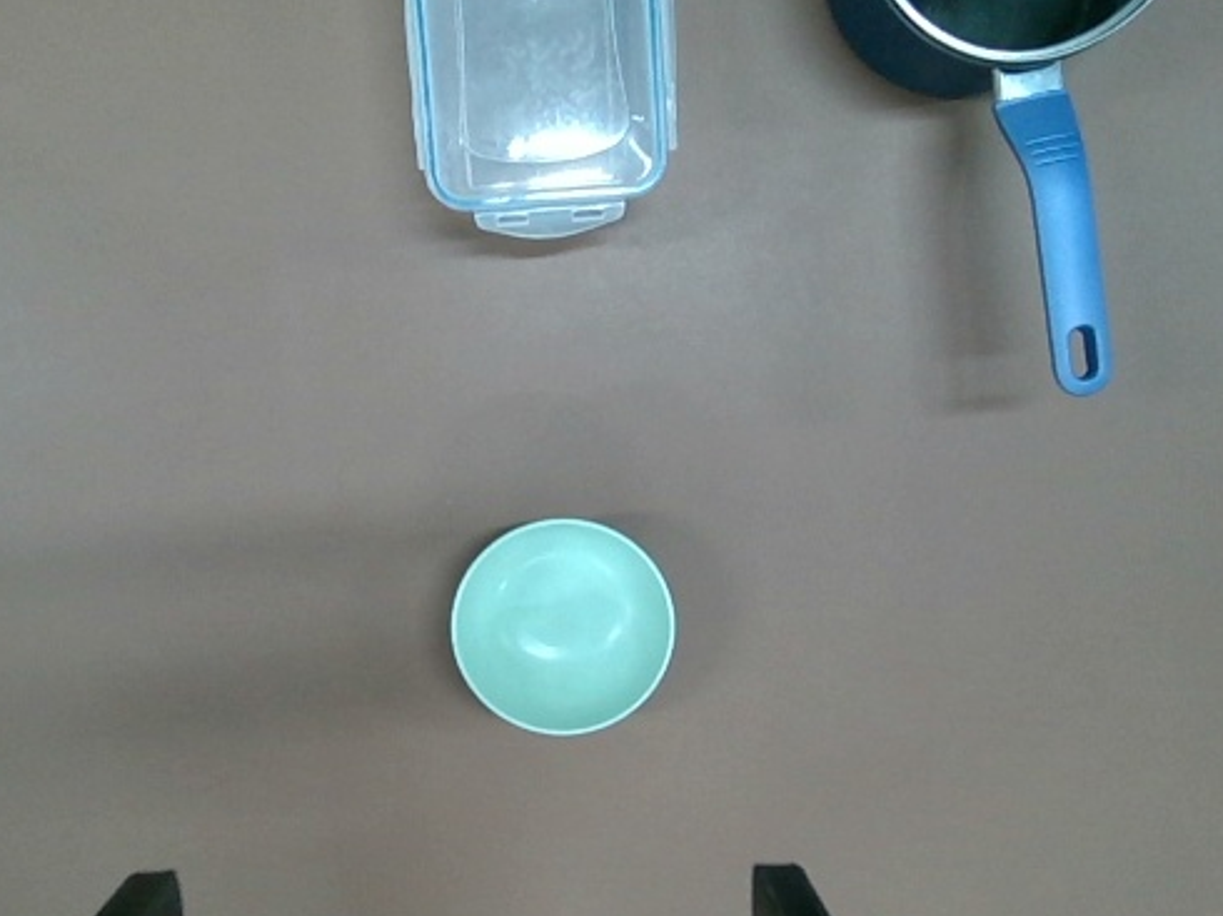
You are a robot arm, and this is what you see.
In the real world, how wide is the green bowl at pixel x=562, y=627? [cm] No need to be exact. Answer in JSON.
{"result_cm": 14}
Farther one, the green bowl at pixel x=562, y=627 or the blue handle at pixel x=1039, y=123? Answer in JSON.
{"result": "green bowl"}
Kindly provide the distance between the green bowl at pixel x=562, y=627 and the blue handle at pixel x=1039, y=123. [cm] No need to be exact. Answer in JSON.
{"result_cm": 39}
